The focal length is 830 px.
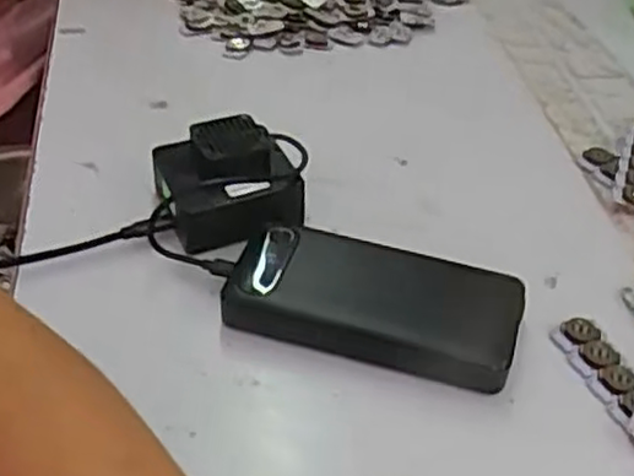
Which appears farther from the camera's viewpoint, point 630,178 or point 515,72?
point 515,72

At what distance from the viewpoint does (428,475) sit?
384 millimetres

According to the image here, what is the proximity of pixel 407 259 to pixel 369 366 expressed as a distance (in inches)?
2.79

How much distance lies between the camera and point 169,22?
27.89 inches

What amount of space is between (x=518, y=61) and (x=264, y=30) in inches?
8.36

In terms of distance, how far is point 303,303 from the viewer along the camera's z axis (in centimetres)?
44.0

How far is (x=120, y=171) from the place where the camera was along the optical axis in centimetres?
55.0

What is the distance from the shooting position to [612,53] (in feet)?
2.281

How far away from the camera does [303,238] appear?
1.565 ft

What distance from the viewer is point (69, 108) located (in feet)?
1.969

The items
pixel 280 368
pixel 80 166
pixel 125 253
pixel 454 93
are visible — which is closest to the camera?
pixel 280 368

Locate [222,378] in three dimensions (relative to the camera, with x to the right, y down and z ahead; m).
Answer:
(-0.049, 0.073, 0.429)

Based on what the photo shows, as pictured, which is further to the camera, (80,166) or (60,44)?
(60,44)

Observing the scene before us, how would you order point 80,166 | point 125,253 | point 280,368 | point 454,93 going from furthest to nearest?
point 454,93, point 80,166, point 125,253, point 280,368

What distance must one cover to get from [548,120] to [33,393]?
0.465 metres

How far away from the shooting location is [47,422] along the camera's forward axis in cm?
26.0

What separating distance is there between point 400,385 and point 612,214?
21.2 cm

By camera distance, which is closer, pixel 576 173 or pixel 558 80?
pixel 576 173

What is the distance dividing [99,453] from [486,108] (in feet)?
1.508

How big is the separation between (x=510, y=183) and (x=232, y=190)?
0.649 feet

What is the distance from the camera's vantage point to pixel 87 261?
49.0cm

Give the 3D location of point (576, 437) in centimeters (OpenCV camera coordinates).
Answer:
(13.0, 9.9, 40.7)

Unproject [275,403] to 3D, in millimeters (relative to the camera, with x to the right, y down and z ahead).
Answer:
(-21, 82, 413)
